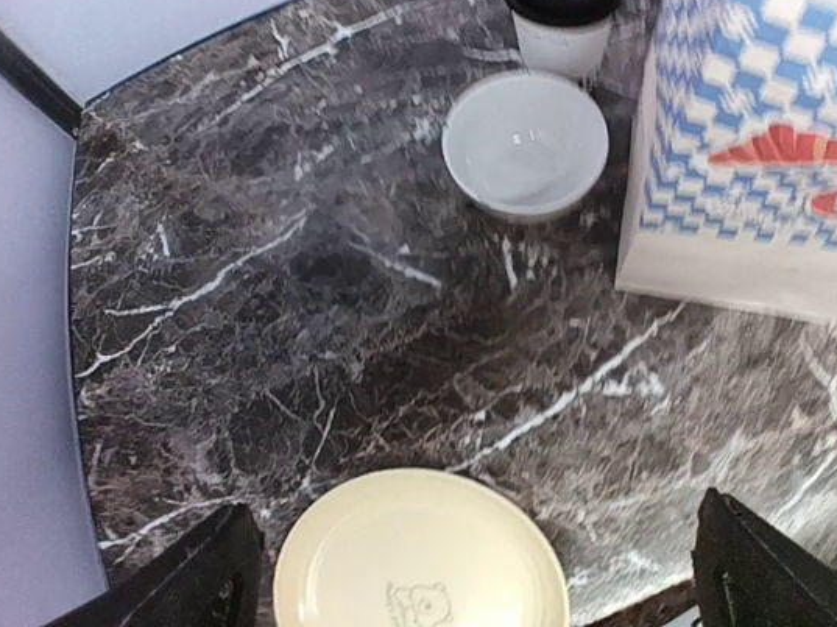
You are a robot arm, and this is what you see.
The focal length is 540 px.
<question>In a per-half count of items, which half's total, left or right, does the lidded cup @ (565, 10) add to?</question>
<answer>Right</answer>
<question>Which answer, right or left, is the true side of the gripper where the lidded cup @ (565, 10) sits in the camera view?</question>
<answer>Right</answer>
